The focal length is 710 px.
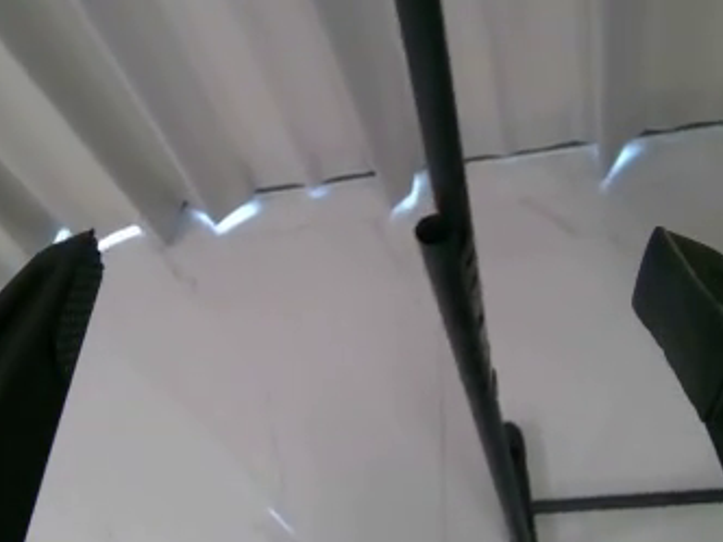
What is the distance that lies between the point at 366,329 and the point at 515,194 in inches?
15.75

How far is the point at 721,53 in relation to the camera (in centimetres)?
125.1

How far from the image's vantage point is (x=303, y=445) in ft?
3.929

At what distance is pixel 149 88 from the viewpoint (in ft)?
4.047

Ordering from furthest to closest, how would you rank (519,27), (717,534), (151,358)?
(151,358) → (519,27) → (717,534)

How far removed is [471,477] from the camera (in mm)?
1099

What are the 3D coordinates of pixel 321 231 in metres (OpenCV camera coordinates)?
(-0.086, -0.080, 1.457)

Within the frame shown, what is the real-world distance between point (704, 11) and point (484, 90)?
36.5 cm

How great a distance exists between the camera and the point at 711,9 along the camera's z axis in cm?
117.0

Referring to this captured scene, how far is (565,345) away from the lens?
47.41 inches

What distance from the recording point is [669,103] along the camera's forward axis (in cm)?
134.2

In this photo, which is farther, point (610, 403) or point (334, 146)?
point (334, 146)

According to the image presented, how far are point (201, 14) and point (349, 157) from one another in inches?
17.25

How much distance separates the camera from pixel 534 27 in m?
1.172

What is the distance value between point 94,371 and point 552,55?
1.041 metres

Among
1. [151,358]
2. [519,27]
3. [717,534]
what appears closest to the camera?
[717,534]

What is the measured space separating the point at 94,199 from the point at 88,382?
1.283 ft

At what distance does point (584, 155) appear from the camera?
1.409 meters

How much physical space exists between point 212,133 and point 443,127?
109.1cm

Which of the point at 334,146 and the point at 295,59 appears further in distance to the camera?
the point at 334,146

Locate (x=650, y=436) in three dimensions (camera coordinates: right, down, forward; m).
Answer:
(0.432, 0.250, 1.088)

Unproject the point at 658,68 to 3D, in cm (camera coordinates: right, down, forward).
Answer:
(51.8, -35.5, 126.7)
